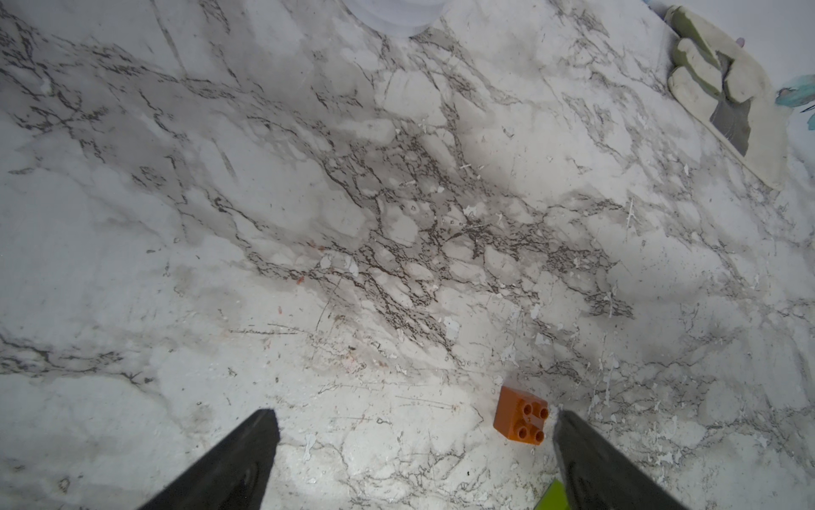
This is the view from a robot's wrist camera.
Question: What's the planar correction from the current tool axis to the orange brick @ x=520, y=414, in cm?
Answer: right: 8.2, then down: 10.6

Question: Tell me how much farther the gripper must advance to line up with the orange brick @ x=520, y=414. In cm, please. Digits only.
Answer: 8.0

